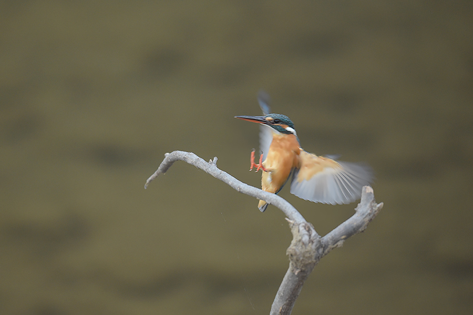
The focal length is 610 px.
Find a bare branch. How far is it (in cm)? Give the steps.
Position in the image: (225, 179)
Edge pixels: (165, 157), (305, 220)
Size in the image = sqrt((305 - 165)^2 + (220 - 157)^2) = 154 px
Actual size ≈ 15.3 cm
Distance = focal length * actual size / size in the image = 610 * 15.3 / 154 = 60.6 cm
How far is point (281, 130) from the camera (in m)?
0.61
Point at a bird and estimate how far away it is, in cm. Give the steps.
Position in the image: (302, 163)
Edge pixels: (235, 117), (359, 198)
Size in the image = sqrt((359 - 235)^2 + (198 - 117)^2) = 148 px
Actual size ≈ 15.1 cm
Distance = focal length * actual size / size in the image = 610 * 15.1 / 148 = 62.2 cm
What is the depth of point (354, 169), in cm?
61.3
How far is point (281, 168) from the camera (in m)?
0.61
